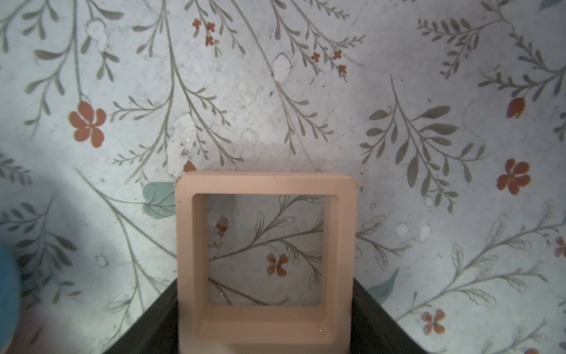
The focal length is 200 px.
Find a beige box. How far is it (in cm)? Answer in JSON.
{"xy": [303, 321], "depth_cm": 8.6}
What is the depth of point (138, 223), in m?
0.094
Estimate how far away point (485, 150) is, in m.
0.094
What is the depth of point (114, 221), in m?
0.094
